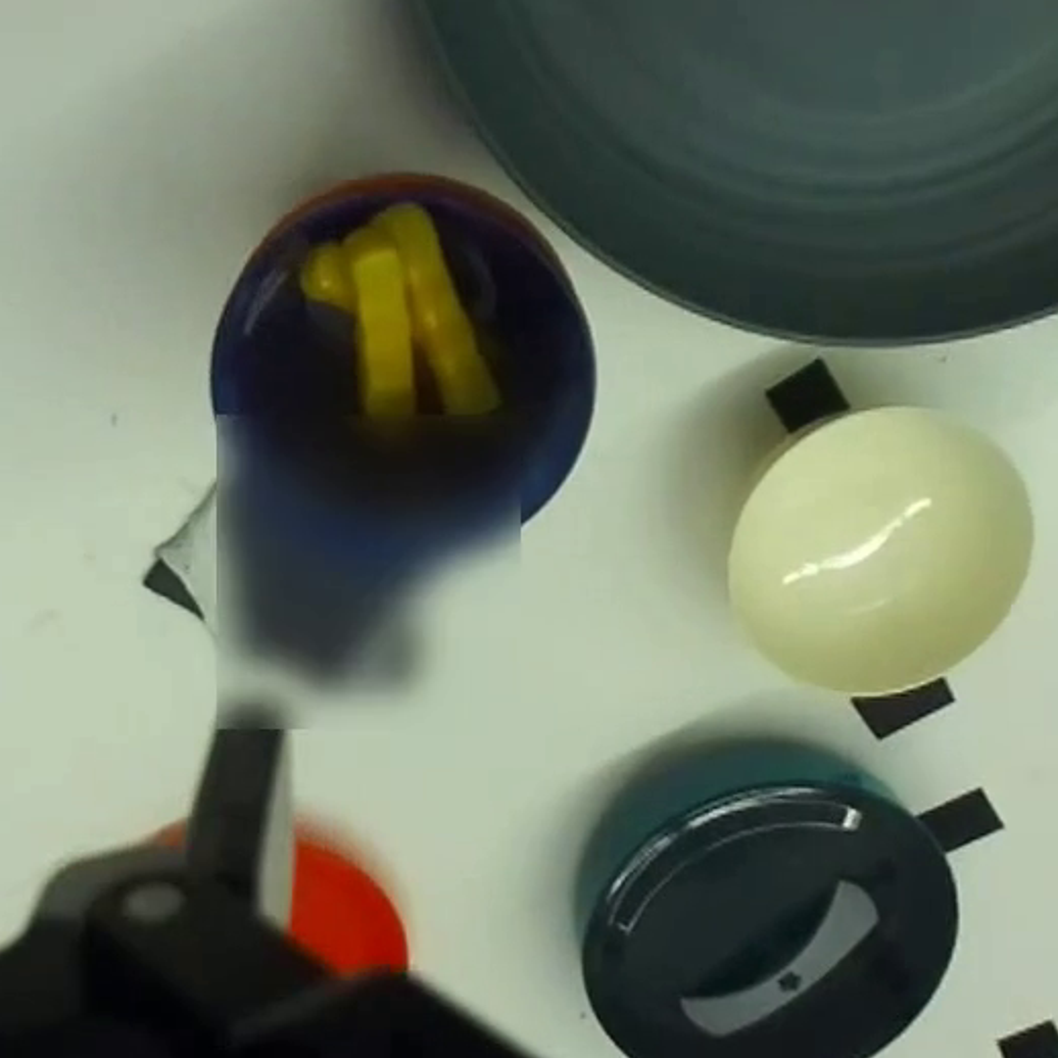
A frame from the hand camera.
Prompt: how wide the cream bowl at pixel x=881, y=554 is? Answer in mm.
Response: 79 mm

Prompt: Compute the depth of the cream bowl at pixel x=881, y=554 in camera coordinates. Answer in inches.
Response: 16 in

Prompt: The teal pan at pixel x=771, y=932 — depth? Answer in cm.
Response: 45 cm

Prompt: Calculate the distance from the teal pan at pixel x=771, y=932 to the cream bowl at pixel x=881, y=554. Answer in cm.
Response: 12 cm

